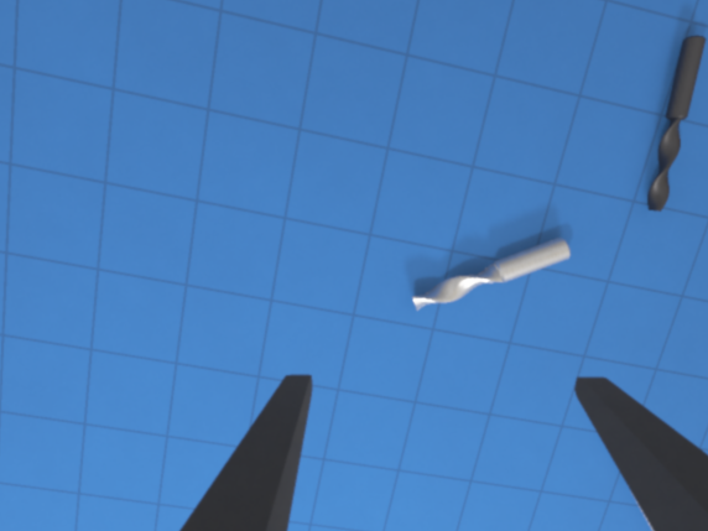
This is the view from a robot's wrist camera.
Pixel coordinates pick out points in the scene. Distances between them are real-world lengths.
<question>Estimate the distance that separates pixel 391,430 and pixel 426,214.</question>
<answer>123 mm</answer>
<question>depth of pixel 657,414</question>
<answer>252 mm</answer>
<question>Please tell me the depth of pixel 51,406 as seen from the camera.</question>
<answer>244 mm</answer>
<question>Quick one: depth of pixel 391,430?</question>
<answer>251 mm</answer>
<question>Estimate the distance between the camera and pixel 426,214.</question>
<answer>226 mm</answer>
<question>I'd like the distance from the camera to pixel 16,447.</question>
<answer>249 mm</answer>
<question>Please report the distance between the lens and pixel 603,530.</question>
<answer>268 mm</answer>
